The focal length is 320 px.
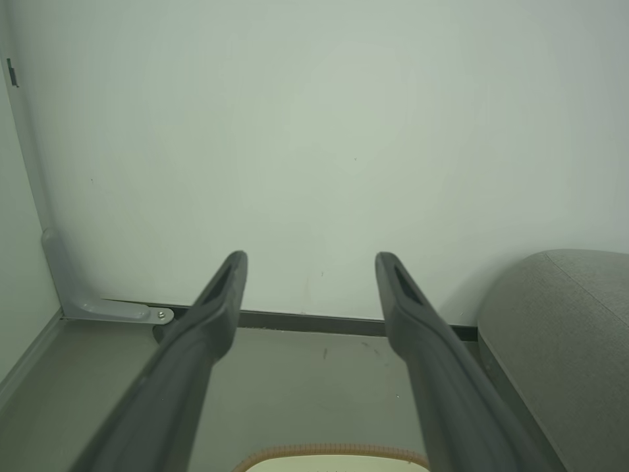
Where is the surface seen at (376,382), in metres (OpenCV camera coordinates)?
(0.135, 0.315, 0.664)

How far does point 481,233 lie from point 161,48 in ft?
2.18

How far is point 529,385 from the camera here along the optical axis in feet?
1.77

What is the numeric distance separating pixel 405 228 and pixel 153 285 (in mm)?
539

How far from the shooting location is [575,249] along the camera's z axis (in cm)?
64.0

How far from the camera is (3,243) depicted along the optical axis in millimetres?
453

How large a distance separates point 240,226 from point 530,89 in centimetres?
55.8

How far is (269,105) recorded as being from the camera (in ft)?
1.69

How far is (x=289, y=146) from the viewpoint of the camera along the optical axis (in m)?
0.55

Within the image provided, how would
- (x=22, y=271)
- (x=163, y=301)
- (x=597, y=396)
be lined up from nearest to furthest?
(x=597, y=396) < (x=22, y=271) < (x=163, y=301)

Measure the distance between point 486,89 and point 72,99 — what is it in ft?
2.17

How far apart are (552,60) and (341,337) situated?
668 mm

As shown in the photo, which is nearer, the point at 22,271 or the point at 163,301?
the point at 22,271

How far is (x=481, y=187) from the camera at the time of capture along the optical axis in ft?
1.99

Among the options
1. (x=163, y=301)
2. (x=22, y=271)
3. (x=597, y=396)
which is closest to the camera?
(x=597, y=396)

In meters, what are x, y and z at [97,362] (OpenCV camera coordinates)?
(-0.422, 0.246, 0.592)

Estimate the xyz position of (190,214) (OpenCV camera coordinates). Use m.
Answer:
(-0.229, -0.040, 0.593)

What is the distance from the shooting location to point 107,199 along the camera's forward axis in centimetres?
56.6

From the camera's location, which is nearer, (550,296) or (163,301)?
(550,296)

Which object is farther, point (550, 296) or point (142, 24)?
point (550, 296)

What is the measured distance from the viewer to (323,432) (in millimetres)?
553

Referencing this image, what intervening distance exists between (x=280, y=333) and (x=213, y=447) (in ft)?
0.93

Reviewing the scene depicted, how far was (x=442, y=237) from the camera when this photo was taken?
657 mm
